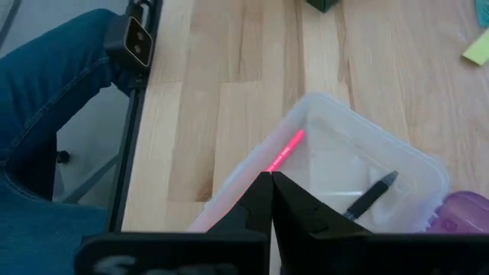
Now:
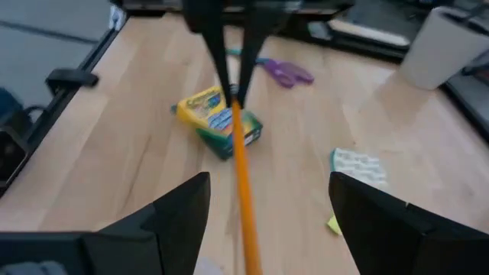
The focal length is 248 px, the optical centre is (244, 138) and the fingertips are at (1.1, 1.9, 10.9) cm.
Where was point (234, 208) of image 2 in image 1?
[344, 55]
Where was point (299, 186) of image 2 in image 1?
[420, 22]
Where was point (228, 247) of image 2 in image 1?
[343, 92]
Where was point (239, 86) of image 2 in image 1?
out of view
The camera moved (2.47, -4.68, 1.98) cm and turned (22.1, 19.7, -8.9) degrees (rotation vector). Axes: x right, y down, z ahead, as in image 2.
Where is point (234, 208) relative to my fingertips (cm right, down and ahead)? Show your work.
Match in image 1: (344, 55)
Lens distortion: small
Without the rotation = (344, 55) rotated by (-22.1, -19.7, 8.9) degrees = (254, 165)
Disparity in y = 165 - 208 = -43 px
Pixels from centre = 165 - 138 = 27 px
Depth = (focal length × move down - pixels from centre × move ahead) / disparity = (248 × (-4.68) - 27 × 1.98) / (-43) = (-1160.64 - 53.46) / (-43) = -1214.1 / (-43) = 28.2 cm
Right of the camera = (x - centre x) × depth / focal length = (234 - 244) × 28.2 / 248 = -1.1 cm
Down from the camera = (y - centre y) × depth / focal length = (208 - 138) × 28.2 / 248 = 8.0 cm
From the fingertips = (right, down, depth) - fingertips = (-1.1, 8.0, 28.2) - (1.1, 1.9, 10.9) = (-2.2, 6.1, 17.3) cm
Is that point where the fingertips would close? no
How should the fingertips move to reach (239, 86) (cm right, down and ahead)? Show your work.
Match in image 1: out of view, so can't triangulate
Estimated depth ≈ 20.3 cm
Right of the camera = (x - centre x) × depth / focal length = (239 - 244) × 20.3 / 248 = -0.4 cm
Down from the camera = (y - centre y) × depth / focal length = (86 - 138) × 20.3 / 248 = -4.3 cm
From the fingertips = (right, down, depth) - fingertips = (-0.4, -4.3, 20.3) - (1.1, 1.9, 10.9) = (-1.5, -6.2, 9.4) cm
Is that point where the fingertips would close? no
